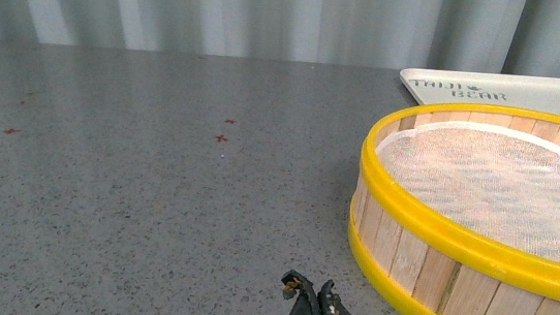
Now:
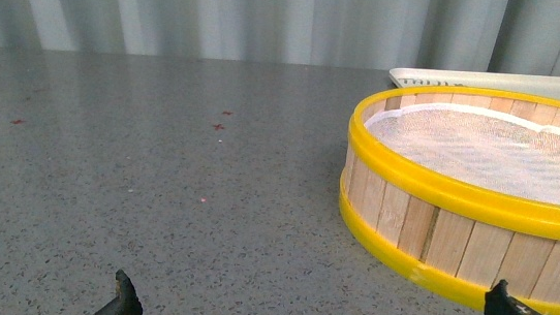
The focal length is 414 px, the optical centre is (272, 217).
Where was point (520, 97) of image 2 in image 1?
[542, 117]
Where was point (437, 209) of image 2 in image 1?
[458, 264]
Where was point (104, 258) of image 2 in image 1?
[98, 302]
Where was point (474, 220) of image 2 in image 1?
[500, 281]
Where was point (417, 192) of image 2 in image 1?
[437, 244]
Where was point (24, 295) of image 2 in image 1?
out of view
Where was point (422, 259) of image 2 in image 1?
[438, 312]
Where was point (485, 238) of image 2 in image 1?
[510, 299]
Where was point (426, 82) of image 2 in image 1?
[438, 84]
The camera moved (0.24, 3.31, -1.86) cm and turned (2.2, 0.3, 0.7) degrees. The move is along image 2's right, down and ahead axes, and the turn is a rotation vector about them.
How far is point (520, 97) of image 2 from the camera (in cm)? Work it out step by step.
In image 1: (542, 117)
Lens distortion: small
Corrected for the turn = (542, 117) rotated by (-2.2, -0.3, -0.7) degrees = (535, 131)
Disparity in y = 131 − 97 = 34 px
Pixels from centre = 131 − 217 = -86 px
Depth = (focal length × move down − pixels from centre × move ahead) ÷ disparity = (414 × 3.31 − (-86) × (-1.86)) ÷ 34 = (1370.34 − 159.96) ÷ 34 = 1210.38 ÷ 34 = 35.6 cm
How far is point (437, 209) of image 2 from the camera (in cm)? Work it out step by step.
In image 1: (458, 264)
Lens distortion: small
Corrected for the turn = (458, 264) rotated by (-2.2, -0.3, -0.7) degrees = (457, 278)
Disparity in y = 278 − 209 = 69 px
Pixels from centre = 278 − 217 = 61 px
Depth = (focal length × move down − pixels from centre × move ahead) ÷ disparity = (414 × 3.31 − 61 × (-1.86)) ÷ 69 = (1370.34 − (-113.46)) ÷ 69 = 1483.8 ÷ 69 = 21.5 cm
